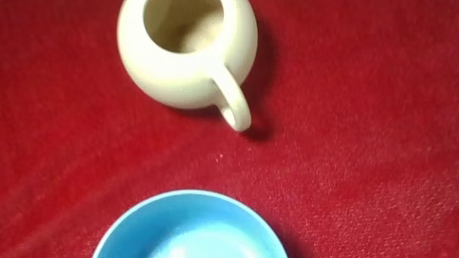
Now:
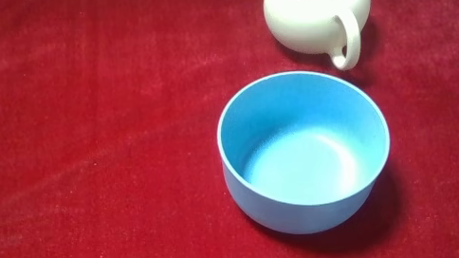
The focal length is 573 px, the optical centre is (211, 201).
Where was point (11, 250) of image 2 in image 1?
out of view
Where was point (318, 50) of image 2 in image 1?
[202, 104]
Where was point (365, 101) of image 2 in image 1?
[261, 225]
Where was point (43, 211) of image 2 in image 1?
out of view
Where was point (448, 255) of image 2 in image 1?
out of view
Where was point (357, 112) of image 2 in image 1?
[254, 227]
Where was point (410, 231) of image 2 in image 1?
out of view
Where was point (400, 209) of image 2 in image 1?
out of view
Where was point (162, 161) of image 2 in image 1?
out of view
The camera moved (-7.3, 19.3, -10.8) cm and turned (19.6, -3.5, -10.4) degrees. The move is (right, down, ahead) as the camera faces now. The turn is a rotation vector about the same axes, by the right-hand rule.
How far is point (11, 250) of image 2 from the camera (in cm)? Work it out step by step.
In image 1: out of view, so can't triangulate
Depth ≈ 40.9 cm
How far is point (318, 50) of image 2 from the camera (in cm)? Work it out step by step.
In image 1: (202, 104)
Lens distortion: small
Corrected for the turn = (202, 104) rotated by (-19.6, 3.5, 10.4) degrees = (237, 304)
Parallax in y = 304 − 50 = 254 px
Pixels from centre = 304 − 201 = 103 px
Depth = (focal length × move down − pixels from centre × move ahead) ÷ parallax = (573 × 19.3 − 103 × (-10.8)) ÷ 254 = (11058.9 − (-1112.4)) ÷ 254 = 12171.3 ÷ 254 = 47.9 cm
